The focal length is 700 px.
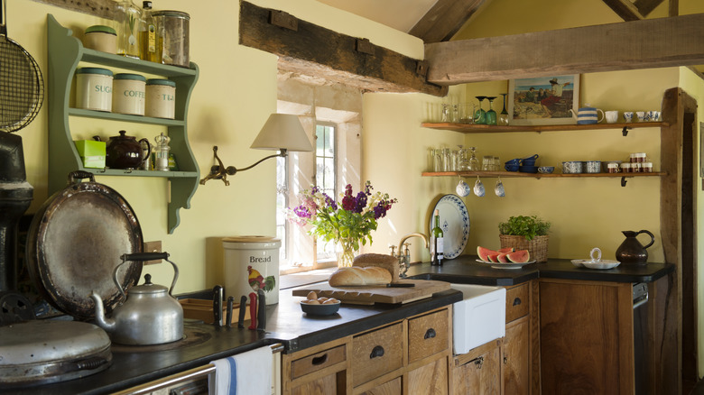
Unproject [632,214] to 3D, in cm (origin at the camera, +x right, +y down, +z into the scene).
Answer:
(186, 11, 465)

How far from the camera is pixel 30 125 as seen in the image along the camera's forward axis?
2.18 m

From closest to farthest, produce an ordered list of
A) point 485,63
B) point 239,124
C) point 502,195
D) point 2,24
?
point 2,24 → point 239,124 → point 485,63 → point 502,195

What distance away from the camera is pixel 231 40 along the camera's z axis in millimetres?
2930

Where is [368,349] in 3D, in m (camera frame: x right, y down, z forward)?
(0.06, 0.56, 2.59)

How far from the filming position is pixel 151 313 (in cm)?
200

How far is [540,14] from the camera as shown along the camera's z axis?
4.93m

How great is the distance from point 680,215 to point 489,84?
1.55m

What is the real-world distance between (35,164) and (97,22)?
525 mm

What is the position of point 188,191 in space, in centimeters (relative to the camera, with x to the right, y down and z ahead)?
(-60, -2, 258)

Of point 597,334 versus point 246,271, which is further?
point 597,334

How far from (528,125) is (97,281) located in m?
3.41

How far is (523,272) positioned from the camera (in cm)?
401

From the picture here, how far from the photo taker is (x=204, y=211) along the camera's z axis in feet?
9.21

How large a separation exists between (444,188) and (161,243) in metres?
2.62

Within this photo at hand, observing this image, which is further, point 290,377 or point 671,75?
point 671,75

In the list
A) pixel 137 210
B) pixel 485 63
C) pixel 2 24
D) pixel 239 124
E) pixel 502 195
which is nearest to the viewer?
pixel 2 24

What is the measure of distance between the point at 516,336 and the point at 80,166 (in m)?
2.64

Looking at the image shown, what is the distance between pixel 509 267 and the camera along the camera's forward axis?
14.0 ft

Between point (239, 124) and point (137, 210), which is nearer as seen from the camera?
point (137, 210)

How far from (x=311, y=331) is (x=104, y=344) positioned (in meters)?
0.73

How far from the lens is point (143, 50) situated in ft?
7.88

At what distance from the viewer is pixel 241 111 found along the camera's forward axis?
299cm
